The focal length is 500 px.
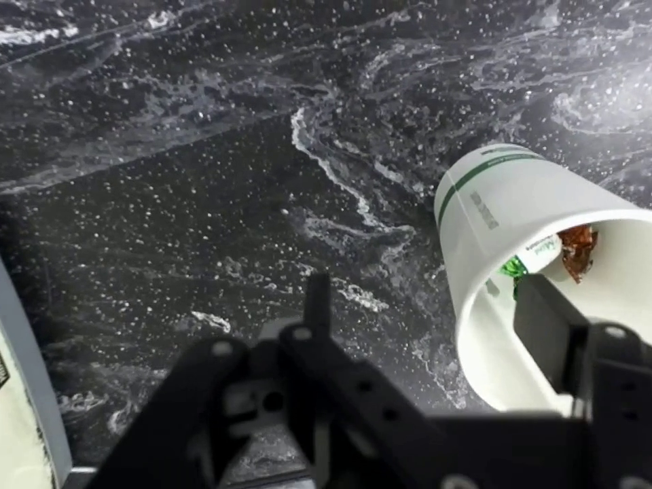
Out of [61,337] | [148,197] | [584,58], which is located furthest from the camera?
[61,337]

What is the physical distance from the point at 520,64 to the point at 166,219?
0.604 ft

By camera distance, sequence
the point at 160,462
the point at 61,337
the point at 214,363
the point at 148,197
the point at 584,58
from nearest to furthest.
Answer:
the point at 160,462, the point at 214,363, the point at 584,58, the point at 148,197, the point at 61,337

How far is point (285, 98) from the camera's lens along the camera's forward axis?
8.95 inches

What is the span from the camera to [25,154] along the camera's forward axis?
9.40 inches

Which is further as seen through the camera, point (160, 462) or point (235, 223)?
point (235, 223)

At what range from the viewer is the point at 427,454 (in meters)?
0.075

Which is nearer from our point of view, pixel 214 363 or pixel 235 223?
pixel 214 363

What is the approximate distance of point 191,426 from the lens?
0.090 metres

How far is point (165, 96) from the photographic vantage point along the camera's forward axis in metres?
0.227

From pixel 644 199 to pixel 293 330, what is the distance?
8.66 inches

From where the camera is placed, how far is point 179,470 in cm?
8.1

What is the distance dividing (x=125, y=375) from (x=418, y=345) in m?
0.178

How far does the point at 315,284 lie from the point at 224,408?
0.061 m

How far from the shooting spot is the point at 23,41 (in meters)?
0.215

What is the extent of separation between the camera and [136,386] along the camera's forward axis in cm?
30.9

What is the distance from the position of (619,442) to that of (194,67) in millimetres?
208

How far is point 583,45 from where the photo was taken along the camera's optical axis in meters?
0.218

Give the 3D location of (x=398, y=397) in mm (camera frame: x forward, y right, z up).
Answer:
(93, 13, -29)

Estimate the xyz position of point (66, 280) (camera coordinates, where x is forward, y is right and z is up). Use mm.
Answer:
(272, -141, -19)

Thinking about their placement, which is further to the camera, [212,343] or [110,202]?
[110,202]

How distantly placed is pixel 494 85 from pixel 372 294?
124mm

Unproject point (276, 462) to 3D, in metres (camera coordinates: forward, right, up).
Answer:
(0.346, -0.034, -0.152)
